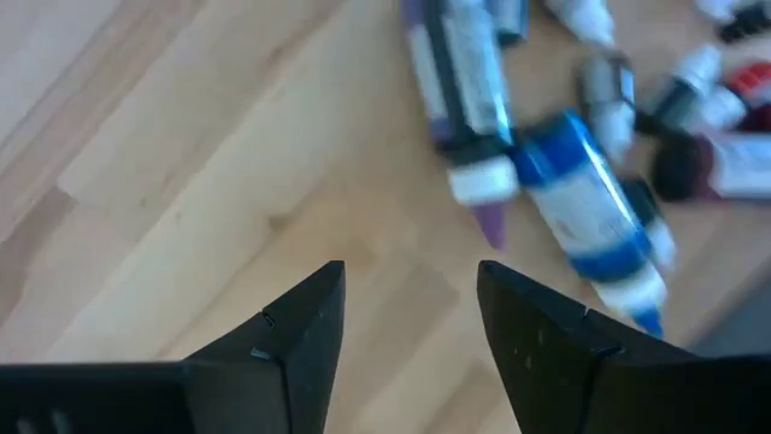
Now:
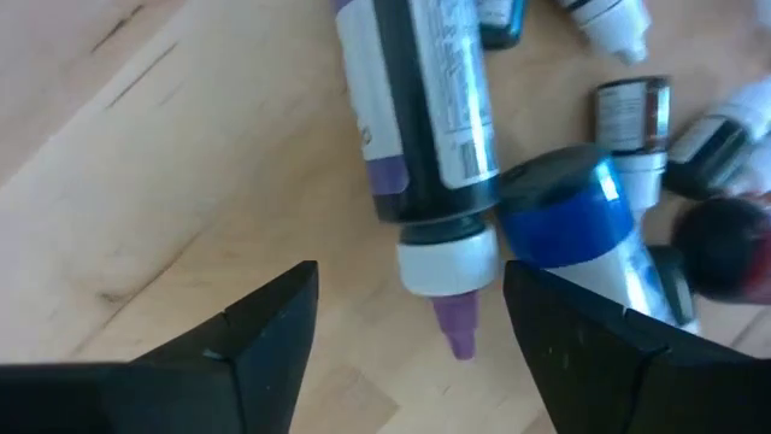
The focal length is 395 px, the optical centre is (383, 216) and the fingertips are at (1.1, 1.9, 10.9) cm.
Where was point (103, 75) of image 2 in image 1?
[267, 83]
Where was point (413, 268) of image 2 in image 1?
[460, 188]
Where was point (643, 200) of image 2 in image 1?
[616, 137]
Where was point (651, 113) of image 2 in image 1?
[617, 83]
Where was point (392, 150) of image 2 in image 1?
[441, 113]
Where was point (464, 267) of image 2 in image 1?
[492, 186]
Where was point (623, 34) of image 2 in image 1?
[594, 29]
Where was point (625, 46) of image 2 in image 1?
[597, 37]
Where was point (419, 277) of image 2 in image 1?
[464, 194]
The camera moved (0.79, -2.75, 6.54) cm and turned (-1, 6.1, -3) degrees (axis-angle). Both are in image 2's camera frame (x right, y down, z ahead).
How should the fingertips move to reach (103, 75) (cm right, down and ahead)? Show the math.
Same point in image 1: (267, 83)
Lens distortion: small
Without the rotation = (267, 83) rotated by (1, -6.1, 3) degrees = (227, 63)
Disparity in x = 227 - 103 = 124 px
Pixels from centre = 227 - 383 = -156 px
Depth = (focal length × move right - pixels from centre × move ahead) / disparity = (395 × 0.79 - (-156) × 6.54) / 124 = (312.05 - (-1020.24)) / 124 = 1332.29 / 124 = 10.7 cm
Right of the camera = (x - centre x) × depth / focal length = (103 - 383) × 10.7 / 395 = -7.6 cm
Down from the camera = (y - centre y) × depth / focal length = (75 - 216) × 10.7 / 395 = -3.8 cm
Offset = (right, down, depth) - fingertips = (-7.6, -3.8, 10.7) - (1.1, 1.9, 10.9) = (-8.7, -5.7, -0.2) cm
Is that point where the fingertips would close? no
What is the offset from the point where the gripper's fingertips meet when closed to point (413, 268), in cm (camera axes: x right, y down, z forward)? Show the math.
Same point in image 1: (460, 188)
Lens distortion: small
Without the rotation = (460, 188) rotated by (1, -6.1, 3) degrees = (419, 184)
Disparity in y = 184 - 268 = -84 px
Pixels from centre = 184 - 216 = -32 px
Depth = (focal length × move down - pixels from centre × move ahead) / disparity = (395 × (-2.75) - (-32) × 6.54) / (-84) = (-1086.25 - (-209.28)) / (-84) = -876.97 / (-84) = 10.4 cm
Right of the camera = (x - centre x) × depth / focal length = (413 - 383) × 10.4 / 395 = 0.8 cm
Down from the camera = (y - centre y) × depth / focal length = (268 - 216) × 10.4 / 395 = 1.4 cm
Offset = (right, down, depth) - fingertips = (0.8, 1.4, 10.4) - (1.1, 1.9, 10.9) = (-0.3, -0.5, -0.5) cm
Is that point where the fingertips would close? yes
